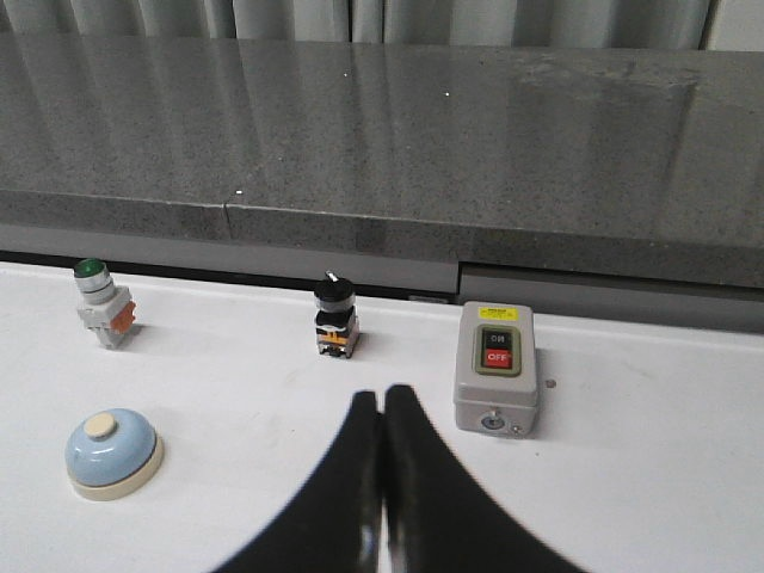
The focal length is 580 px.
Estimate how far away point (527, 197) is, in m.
0.52
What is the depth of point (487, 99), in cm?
72.9
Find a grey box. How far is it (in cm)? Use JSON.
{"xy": [497, 386], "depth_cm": 40.4}
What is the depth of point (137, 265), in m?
0.61
